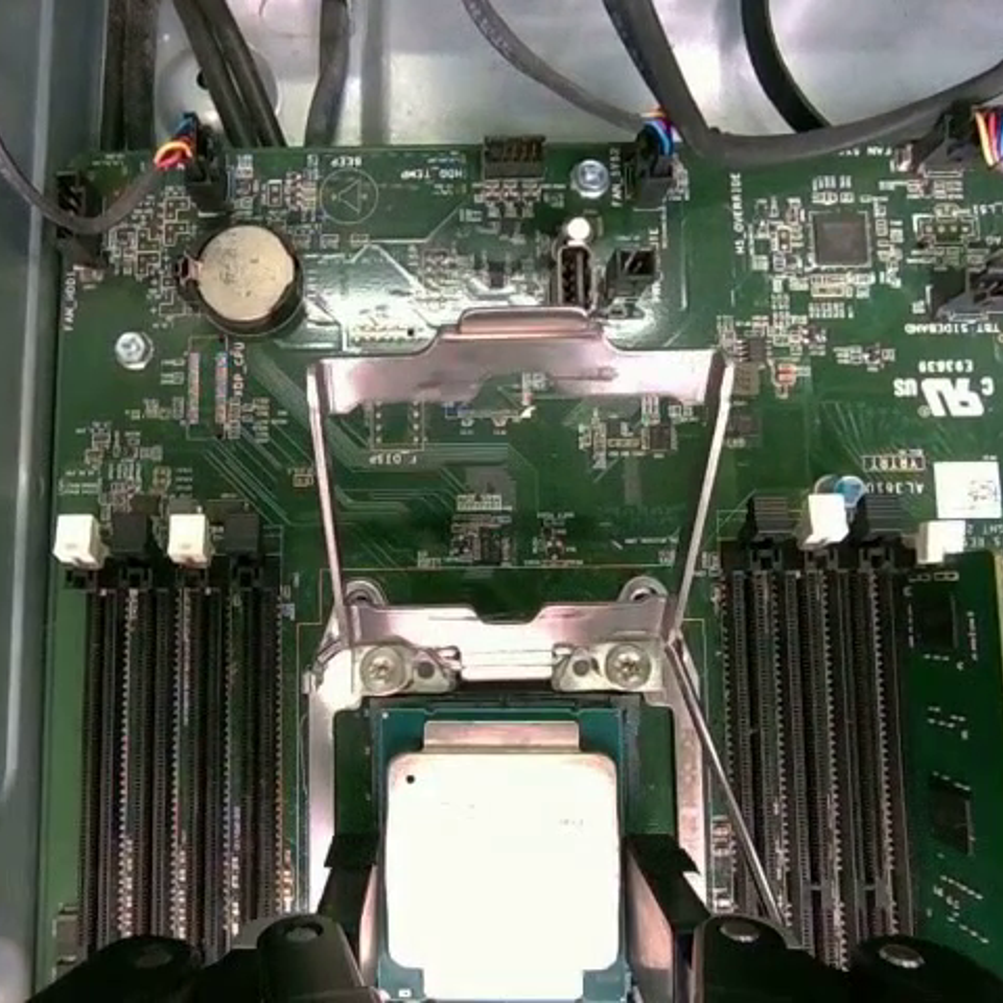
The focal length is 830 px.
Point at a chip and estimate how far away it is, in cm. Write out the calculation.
Position in the image: (838, 230)
Edges: (813, 239), (868, 239)
Size in the image = 868 - 813 = 55 px
True size: about 1.1 cm
Distance from the camera = focal length * true size / size in the image = 830 * 1.1 / 55 = 16.6 cm
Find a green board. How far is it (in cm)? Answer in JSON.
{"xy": [517, 500], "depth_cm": 16.6}
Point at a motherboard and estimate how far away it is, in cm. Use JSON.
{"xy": [897, 638], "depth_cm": 15.7}
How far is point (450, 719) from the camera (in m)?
0.155
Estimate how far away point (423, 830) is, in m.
0.146
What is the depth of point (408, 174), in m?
0.173
